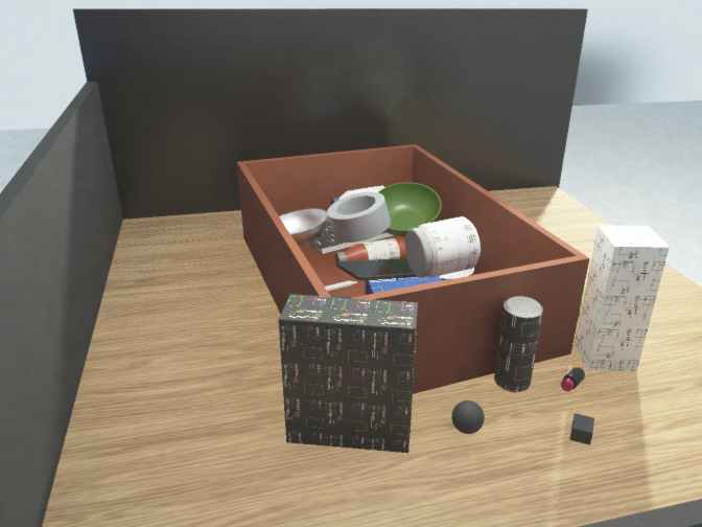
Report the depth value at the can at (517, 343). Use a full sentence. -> The estimated depth of the can at (517, 343) from the camera is 83.4 centimeters.
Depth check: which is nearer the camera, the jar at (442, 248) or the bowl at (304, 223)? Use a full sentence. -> In this photo, of the jar at (442, 248) and the bowl at (304, 223), the one closer to the camera is the jar.
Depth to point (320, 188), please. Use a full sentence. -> The estimated depth of point (320, 188) from the camera is 133.6 centimeters.
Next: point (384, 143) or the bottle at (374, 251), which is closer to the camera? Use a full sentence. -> Between point (384, 143) and the bottle at (374, 251), the one closer to the camera is the bottle at (374, 251).
